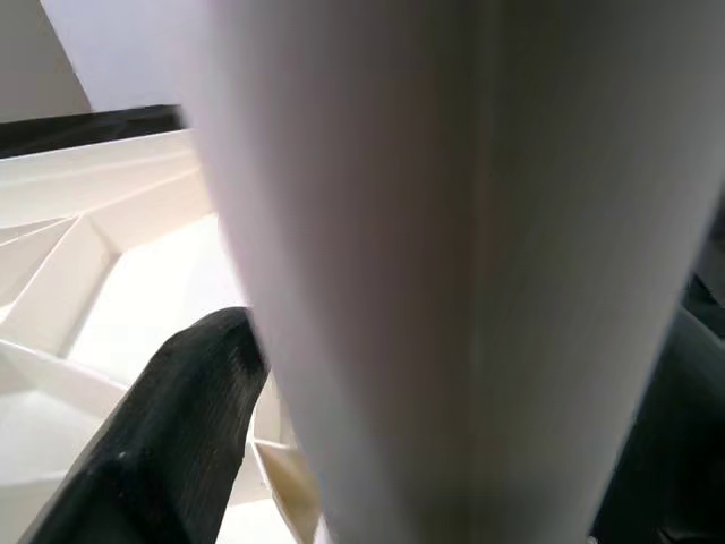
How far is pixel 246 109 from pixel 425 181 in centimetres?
3.8

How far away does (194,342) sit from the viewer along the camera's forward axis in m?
0.07

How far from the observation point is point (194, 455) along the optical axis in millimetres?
64

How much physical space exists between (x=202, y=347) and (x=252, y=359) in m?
0.01

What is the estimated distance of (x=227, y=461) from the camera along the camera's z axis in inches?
2.78

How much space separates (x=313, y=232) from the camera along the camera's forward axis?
0.188ft

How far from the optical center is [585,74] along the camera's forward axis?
0.147ft

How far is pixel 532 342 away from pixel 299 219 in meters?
0.03

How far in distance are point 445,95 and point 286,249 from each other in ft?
0.10

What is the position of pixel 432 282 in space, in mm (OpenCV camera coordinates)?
(8, 2, 52)

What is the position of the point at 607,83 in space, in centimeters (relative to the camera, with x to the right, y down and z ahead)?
(2.5, -1.9, 4.7)

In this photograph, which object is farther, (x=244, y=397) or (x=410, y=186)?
(x=244, y=397)

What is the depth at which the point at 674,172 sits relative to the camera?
0.224ft

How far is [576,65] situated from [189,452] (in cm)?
6.6

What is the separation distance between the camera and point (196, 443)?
64 millimetres

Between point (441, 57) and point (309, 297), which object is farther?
point (309, 297)

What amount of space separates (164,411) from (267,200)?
0.107 feet

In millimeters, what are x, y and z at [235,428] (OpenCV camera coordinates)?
(-21, 26, 74)

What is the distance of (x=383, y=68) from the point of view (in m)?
0.04

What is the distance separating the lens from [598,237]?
0.05 meters

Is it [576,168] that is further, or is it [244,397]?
[244,397]
